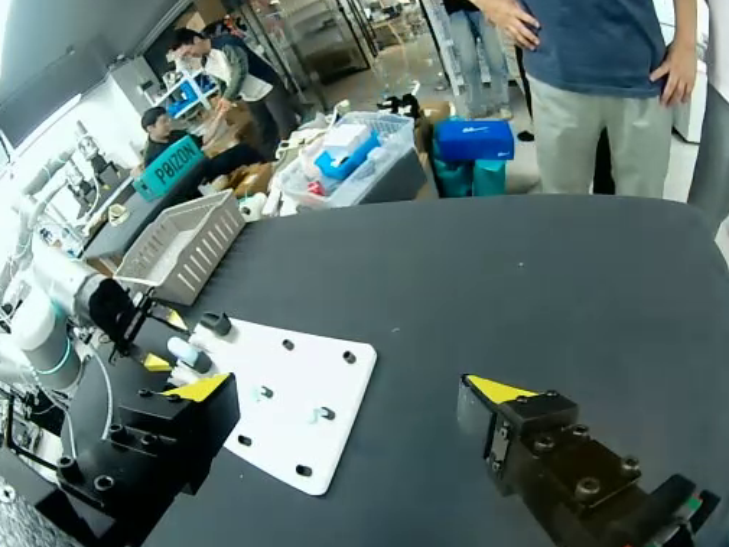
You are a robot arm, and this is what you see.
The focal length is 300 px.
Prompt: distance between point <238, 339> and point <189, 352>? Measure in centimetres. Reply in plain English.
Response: The real-world distance between point <238, 339> and point <189, 352> is approximately 6.9cm.

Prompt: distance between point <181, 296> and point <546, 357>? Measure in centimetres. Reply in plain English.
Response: The real-world distance between point <181, 296> and point <546, 357> is approximately 53.8cm.

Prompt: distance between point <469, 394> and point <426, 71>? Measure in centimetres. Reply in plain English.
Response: The real-world distance between point <469, 394> and point <426, 71> is approximately 407.8cm.

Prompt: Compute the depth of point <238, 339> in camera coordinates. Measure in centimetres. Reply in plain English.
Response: By my estimate, point <238, 339> is 37.0cm from the camera.

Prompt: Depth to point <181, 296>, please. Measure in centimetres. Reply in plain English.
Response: Point <181, 296> appears at a camera distance of 46.4cm.

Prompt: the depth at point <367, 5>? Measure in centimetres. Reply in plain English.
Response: In this image, the depth of point <367, 5> is roughly 353.0cm.

